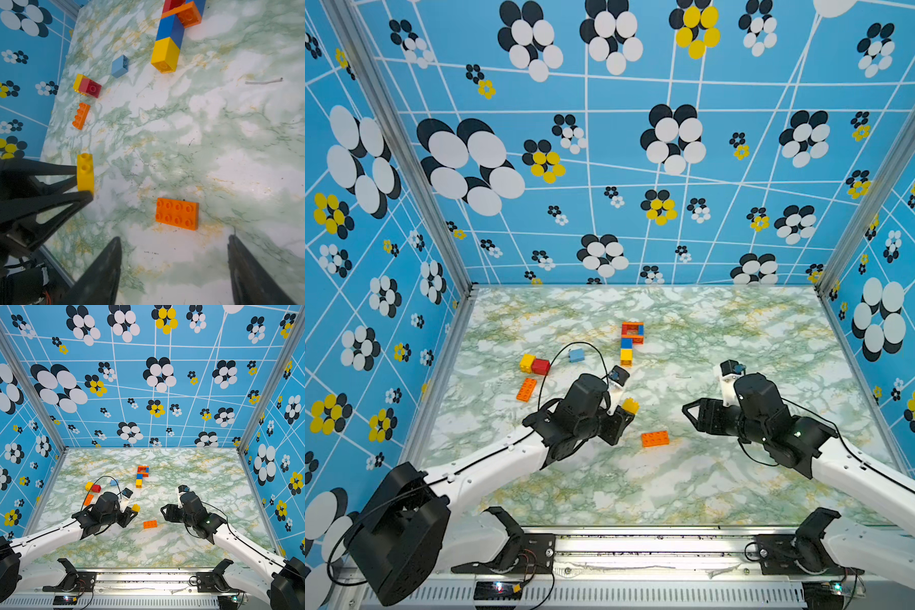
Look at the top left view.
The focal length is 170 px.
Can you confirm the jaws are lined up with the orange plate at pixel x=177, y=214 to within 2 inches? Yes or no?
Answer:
no
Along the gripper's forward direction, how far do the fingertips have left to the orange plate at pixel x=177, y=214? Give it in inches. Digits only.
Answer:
4.2
